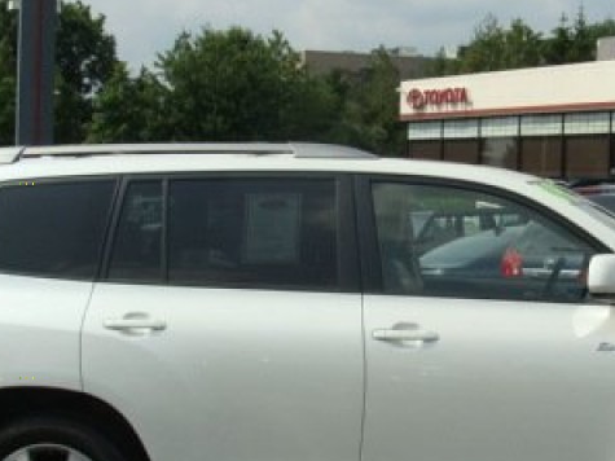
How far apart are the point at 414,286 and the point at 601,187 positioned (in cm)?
824

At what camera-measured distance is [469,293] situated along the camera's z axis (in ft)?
17.6

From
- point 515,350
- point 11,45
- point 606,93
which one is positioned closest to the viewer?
point 515,350

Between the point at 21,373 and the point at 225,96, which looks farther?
the point at 225,96

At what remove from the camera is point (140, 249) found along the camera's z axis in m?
5.65

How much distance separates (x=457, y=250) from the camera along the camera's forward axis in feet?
18.3

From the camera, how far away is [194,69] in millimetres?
57356

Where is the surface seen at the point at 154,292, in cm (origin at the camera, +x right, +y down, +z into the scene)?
(-60, 24, 553)

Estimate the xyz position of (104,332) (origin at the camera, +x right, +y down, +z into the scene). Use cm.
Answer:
(-79, 40, 546)

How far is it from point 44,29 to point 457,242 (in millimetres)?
20915

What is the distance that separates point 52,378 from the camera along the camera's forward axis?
5448 millimetres

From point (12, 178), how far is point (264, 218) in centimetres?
109

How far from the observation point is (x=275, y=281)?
549 centimetres

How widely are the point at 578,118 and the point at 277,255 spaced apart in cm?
3694

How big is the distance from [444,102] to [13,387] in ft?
140

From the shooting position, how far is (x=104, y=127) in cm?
5730

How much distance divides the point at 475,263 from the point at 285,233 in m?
0.78

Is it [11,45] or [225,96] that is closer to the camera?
[225,96]

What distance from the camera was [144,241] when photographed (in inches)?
223

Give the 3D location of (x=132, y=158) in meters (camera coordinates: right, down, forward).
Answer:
(-0.73, -0.30, 5.88)

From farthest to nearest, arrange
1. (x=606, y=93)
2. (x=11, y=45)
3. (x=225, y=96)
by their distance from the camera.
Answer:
(x=11, y=45), (x=225, y=96), (x=606, y=93)

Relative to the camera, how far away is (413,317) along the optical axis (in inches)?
209

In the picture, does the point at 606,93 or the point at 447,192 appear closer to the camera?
the point at 447,192
